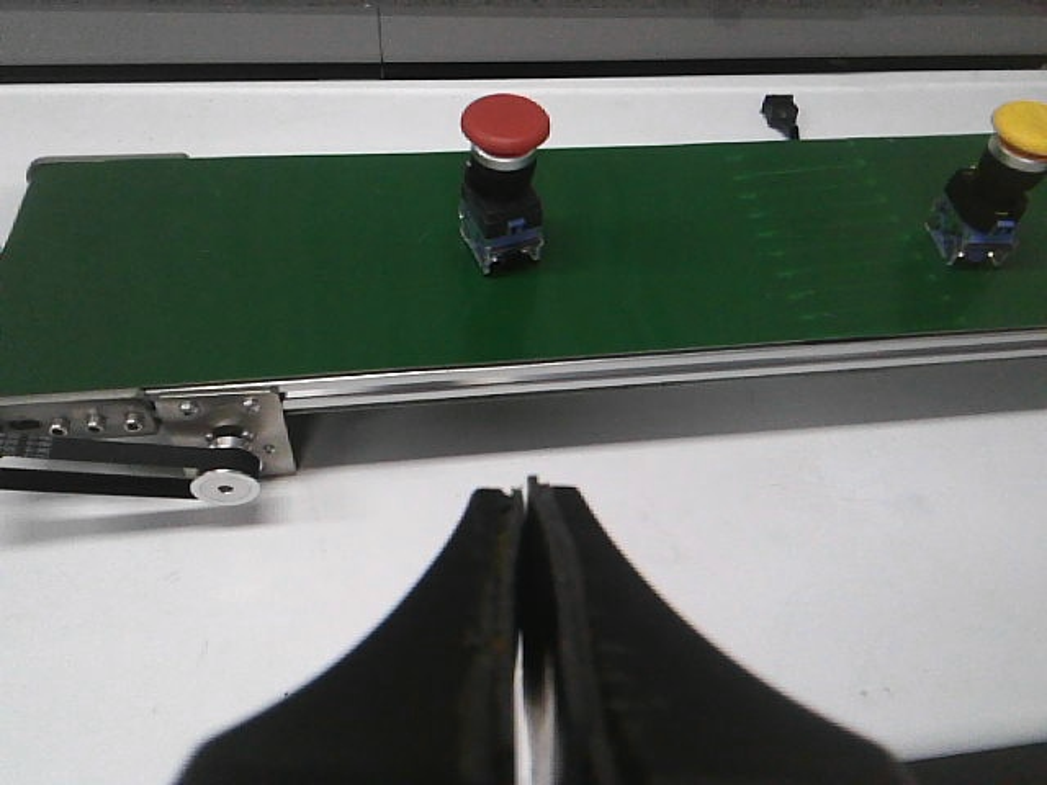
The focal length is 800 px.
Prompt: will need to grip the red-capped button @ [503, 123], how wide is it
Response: 36 mm

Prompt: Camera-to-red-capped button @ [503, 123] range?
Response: 332 mm

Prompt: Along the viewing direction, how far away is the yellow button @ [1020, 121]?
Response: 354 mm

